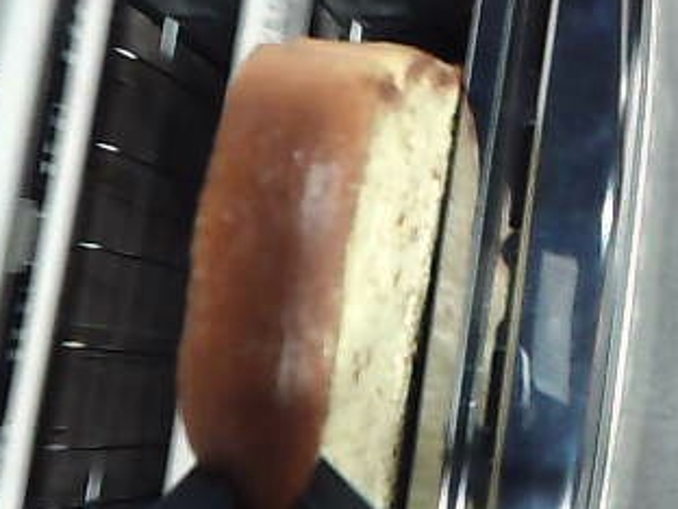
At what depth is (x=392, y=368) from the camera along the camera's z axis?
154mm

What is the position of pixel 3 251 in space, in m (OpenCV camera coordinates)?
(-0.081, -0.001, 0.234)

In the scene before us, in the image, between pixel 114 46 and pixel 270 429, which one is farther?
pixel 114 46

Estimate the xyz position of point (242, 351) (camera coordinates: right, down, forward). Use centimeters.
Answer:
(-1.0, 1.0, 10.5)

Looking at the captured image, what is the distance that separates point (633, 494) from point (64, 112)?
0.236 metres

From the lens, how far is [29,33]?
0.238m

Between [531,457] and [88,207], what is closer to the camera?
[531,457]

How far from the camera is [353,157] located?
0.356 ft

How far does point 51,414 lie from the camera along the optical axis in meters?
0.231

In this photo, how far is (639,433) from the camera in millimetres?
355

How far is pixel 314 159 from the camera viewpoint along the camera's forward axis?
0.350 ft

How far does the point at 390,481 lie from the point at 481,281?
0.043 m

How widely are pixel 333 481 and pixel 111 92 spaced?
0.515 feet

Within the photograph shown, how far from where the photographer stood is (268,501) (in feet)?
0.356

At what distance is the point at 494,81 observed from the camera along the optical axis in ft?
0.642

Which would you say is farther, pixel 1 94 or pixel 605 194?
pixel 1 94

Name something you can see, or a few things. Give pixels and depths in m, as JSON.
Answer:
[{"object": "toaster", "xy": [594, 181], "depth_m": 0.187}]

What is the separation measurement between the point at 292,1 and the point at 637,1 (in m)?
0.073
